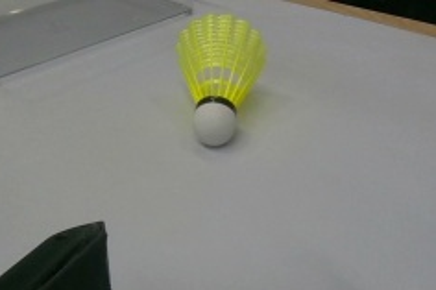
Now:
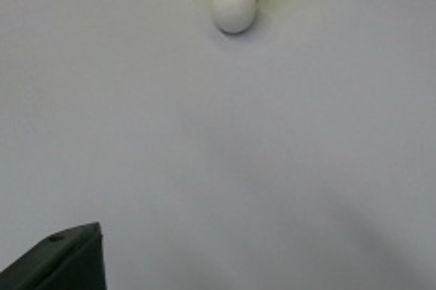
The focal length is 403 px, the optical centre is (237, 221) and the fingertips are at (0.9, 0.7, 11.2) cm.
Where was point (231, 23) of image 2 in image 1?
[212, 136]
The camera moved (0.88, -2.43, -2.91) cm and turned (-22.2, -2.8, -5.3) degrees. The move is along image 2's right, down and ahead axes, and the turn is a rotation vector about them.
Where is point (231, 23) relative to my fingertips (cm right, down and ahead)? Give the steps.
Same point in image 1: (212, 136)
Lens distortion: small
With the camera's turn undone = (212, 136) rotated by (22.2, 2.8, 5.3) degrees = (247, -53)
Disparity in y = -53 - 23 = -76 px
Pixels from centre = -53 - 221 = -274 px
Depth = (focal length * move down - pixels from centre * move ahead) / disparity = (403 * (-2.43) - (-274) * (-2.91)) / (-76) = (-979.29 - 797.34) / (-76) = -1776.63 / (-76) = 23.4 cm
Right of the camera = (x - centre x) * depth / focal length = (231 - 237) * 23.4 / 403 = -0.3 cm
Down from the camera = (y - centre y) * depth / focal length = (23 - 221) * 23.4 / 403 = -11.5 cm
Offset = (right, down, depth) - fingertips = (-0.3, -11.5, 23.4) - (0.9, 0.7, 11.2) = (-1.2, -12.2, 12.2) cm
Between the fingers? no
